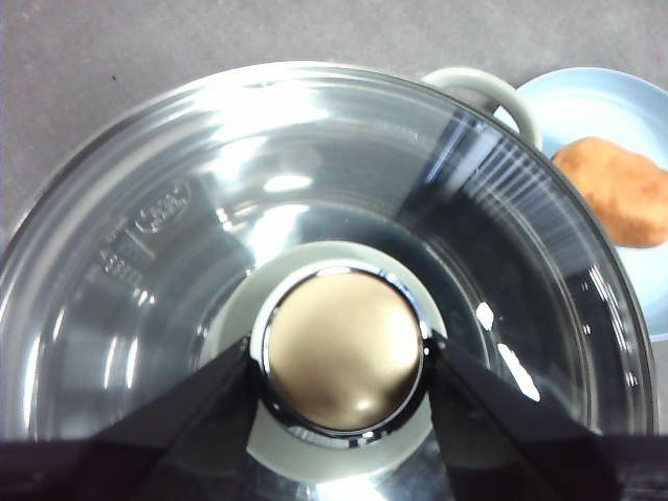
In this picture, how far from the camera is the lid at 187,262?
19.7cm
How much is the distance from the point at 295,352 to the lid at 187,262?
10.5cm
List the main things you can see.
Pot with glass lid, gripper fingers, blue plate, orange-brown food-like item
Say the depth of the point at 136,377.
18.9cm
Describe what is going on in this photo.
The camera looks down on a pot with a clear glass lid that has a shiny gold-coloured knob in the middle. Dark gripper fingers are on either side of the knob. To the right, partly out of view, a light blue plate holds an orange-brown food-like item, and everything rests on a grey surface.
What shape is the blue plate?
The blue plate is round.
